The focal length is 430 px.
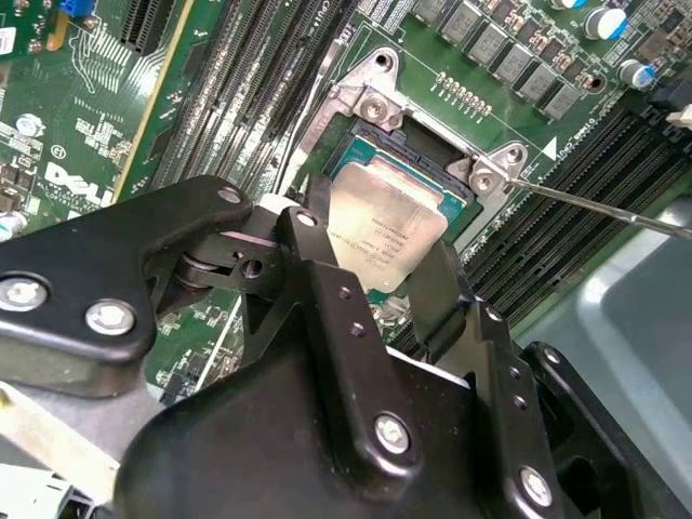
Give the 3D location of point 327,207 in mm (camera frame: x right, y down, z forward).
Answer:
(-5, -15, 128)

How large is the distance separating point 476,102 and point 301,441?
0.122 metres

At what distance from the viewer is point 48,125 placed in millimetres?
149

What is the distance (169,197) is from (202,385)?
0.498ft

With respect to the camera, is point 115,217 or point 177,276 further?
point 177,276

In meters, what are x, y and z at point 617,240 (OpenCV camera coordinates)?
(0.108, -0.007, 0.167)

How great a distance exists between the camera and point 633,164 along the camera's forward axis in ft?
0.490

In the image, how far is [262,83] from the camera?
0.453 ft

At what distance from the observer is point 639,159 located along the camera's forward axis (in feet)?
0.486

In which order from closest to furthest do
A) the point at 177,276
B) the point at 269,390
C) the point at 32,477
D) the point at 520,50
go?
the point at 269,390 → the point at 177,276 → the point at 520,50 → the point at 32,477

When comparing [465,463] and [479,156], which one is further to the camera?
[479,156]

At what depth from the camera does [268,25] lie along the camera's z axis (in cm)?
12.9

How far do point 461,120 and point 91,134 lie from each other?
129mm

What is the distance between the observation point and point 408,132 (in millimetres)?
146

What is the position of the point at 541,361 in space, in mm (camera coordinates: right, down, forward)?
(51, 27, 111)

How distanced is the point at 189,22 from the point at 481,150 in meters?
0.099

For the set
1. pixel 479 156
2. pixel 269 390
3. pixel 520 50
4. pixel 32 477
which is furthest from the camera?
pixel 32 477

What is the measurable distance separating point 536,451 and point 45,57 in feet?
0.574

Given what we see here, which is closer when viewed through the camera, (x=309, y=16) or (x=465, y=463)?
(x=465, y=463)

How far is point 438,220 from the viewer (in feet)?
0.483

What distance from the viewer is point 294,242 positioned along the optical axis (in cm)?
10.0

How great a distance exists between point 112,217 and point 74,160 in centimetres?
9.9

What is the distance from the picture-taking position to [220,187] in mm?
107
